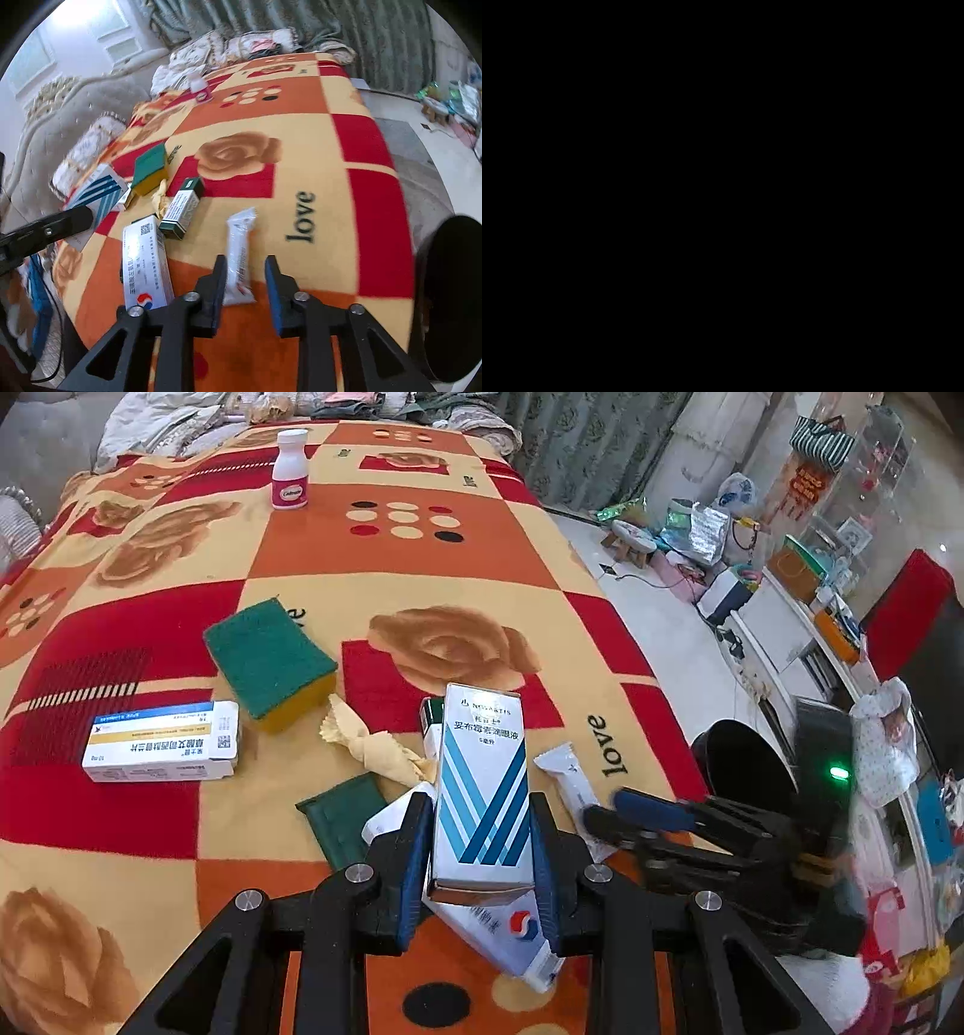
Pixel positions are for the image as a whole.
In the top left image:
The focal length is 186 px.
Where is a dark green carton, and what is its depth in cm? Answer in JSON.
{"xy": [182, 211], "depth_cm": 18.9}
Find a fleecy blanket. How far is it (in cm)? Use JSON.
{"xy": [301, 100], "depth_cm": 29.7}
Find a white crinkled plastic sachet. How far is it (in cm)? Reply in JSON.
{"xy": [241, 241], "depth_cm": 14.9}
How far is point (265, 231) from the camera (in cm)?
16.8
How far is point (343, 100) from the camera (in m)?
0.263
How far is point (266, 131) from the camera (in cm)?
26.1
